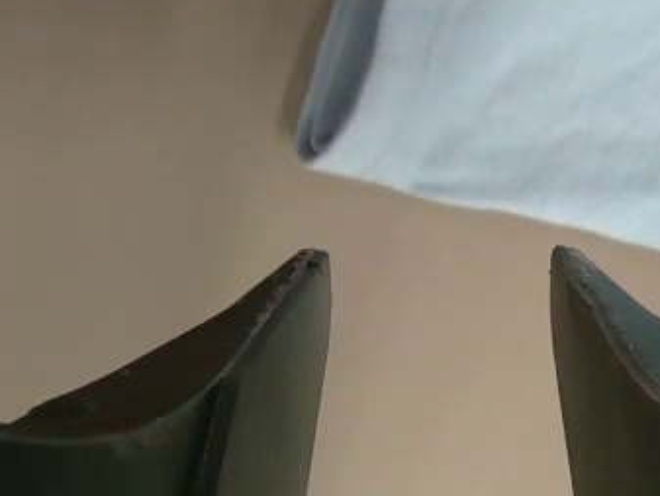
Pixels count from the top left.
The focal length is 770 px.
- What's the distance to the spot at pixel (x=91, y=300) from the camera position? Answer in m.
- Depth: 0.217 metres.
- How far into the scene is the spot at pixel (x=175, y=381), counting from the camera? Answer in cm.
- 8.8 centimetres or so.
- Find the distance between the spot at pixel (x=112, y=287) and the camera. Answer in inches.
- Approximately 8.5 inches.
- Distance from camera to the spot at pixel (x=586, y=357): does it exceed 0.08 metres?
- Yes.
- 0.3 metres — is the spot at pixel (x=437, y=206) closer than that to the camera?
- Yes.
